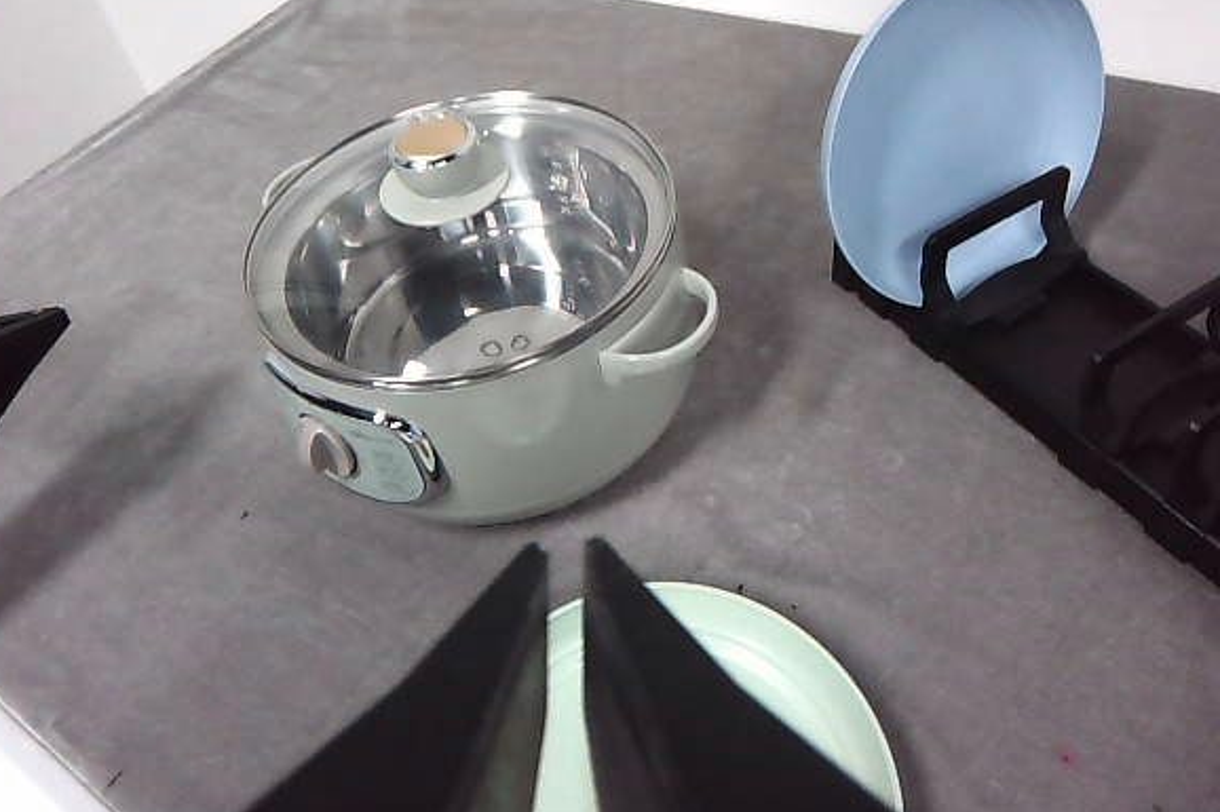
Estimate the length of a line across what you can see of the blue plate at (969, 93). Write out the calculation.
True size ≈ 19.1 cm
Edge pixels: (828, 203), (1093, 30)
Size in the image = sqrt((1093 - 828)^2 + (203 - 30)^2) = 316 px
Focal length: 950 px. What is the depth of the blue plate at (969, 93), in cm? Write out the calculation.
Depth = focal length * true size / size in the image = 950 * 19.1 / 316 = 57.4 cm
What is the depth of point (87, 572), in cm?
57.4
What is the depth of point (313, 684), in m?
0.500
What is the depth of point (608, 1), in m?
0.953
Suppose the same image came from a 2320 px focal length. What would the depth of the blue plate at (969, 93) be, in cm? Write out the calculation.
Depth = focal length * true size / size in the image = 2320 * 19.1 / 316 = 140.2 cm
